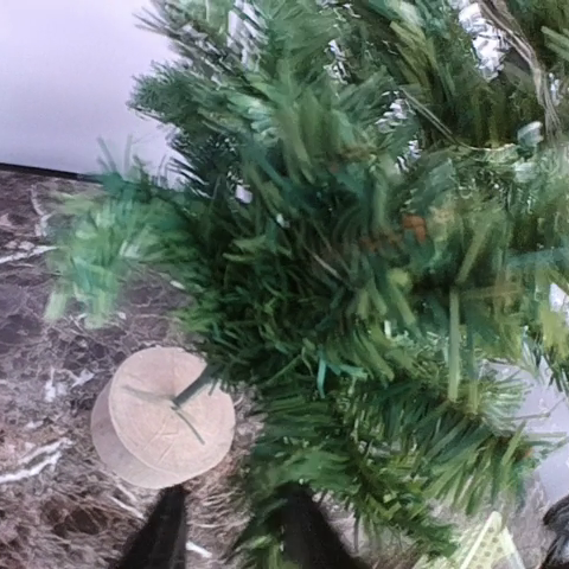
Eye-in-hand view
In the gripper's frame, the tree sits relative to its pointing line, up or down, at 5 cm up.
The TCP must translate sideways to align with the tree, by 3 cm right.
